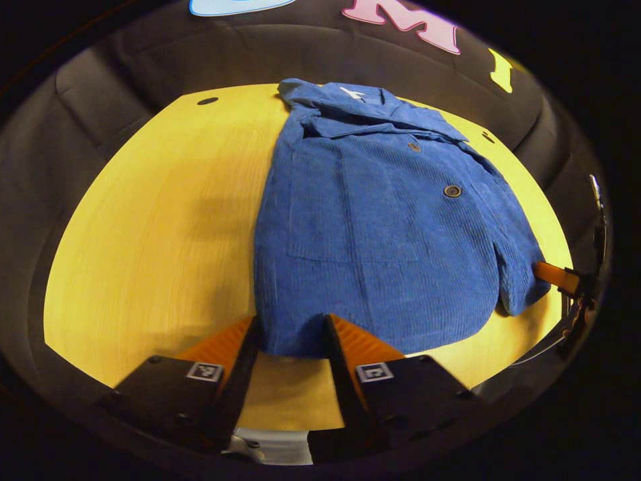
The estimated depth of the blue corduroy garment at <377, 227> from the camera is 19 cm.
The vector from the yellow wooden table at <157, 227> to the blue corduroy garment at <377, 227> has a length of 23 cm.
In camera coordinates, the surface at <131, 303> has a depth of 13 cm.
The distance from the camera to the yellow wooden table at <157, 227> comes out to 18 cm.
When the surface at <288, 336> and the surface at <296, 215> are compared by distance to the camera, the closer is the surface at <288, 336>.
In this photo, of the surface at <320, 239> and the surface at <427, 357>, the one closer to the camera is the surface at <427, 357>.
